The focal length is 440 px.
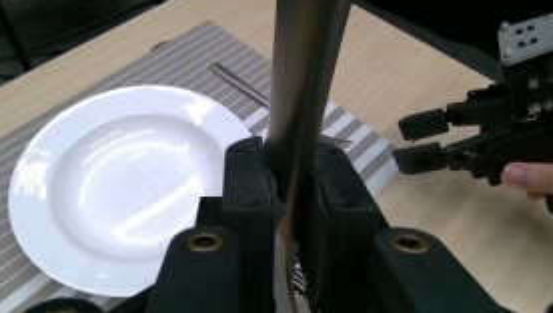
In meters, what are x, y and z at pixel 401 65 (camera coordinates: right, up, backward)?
(0.150, 0.110, -0.536)

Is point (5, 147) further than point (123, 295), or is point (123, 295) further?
point (5, 147)

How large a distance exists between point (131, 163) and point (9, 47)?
1.258m

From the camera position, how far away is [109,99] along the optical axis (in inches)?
16.14

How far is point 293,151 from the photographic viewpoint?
0.087 m

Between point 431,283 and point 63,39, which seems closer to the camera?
point 431,283

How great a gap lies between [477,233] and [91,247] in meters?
0.335

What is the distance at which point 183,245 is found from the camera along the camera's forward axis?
0.228 feet

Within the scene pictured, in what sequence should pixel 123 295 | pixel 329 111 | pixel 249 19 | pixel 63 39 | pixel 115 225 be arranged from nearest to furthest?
pixel 123 295 < pixel 115 225 < pixel 329 111 < pixel 249 19 < pixel 63 39

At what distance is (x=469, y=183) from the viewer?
0.438 m

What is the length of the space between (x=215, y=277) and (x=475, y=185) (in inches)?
16.76

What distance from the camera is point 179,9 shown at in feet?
1.838

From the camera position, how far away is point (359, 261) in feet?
0.265

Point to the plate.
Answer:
(123, 183)

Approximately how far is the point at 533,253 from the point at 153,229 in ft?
1.095

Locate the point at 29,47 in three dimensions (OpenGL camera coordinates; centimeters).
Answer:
(-79.3, 35.0, -133.4)

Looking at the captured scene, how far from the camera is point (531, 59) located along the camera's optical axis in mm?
307

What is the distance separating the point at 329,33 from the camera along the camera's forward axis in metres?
0.067

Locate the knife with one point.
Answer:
[311,65]
